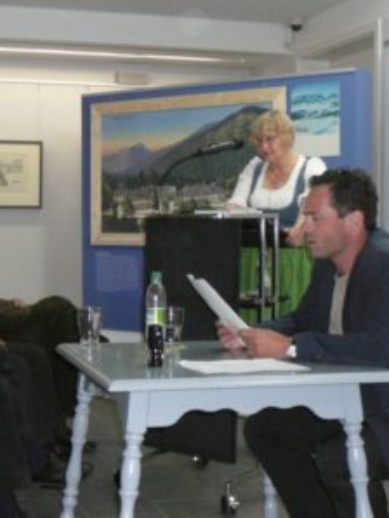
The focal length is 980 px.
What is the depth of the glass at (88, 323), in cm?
317.8
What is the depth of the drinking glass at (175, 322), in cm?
319.8
